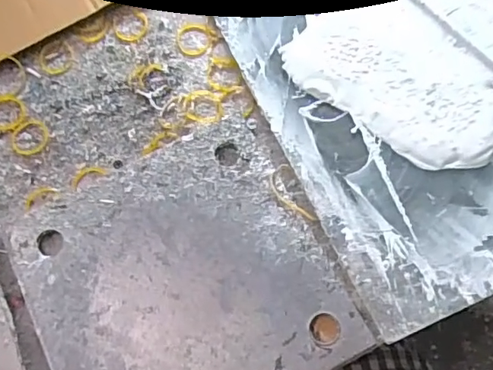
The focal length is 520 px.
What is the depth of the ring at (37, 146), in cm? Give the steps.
Edge pixels: (11, 137), (49, 137)
Real span ~ 2.9 cm
Span in the image = 49 - 11 = 38 px
Depth = focal length * real span / span in the image = 520 * 2.9 / 38 = 39.7 cm
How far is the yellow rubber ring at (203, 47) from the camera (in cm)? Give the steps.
Edge pixels: (176, 40), (213, 40)
Real span ~ 3.0 cm
Span in the image = 213 - 176 = 37 px
Depth = focal length * real span / span in the image = 520 * 3.0 / 37 = 42.2 cm
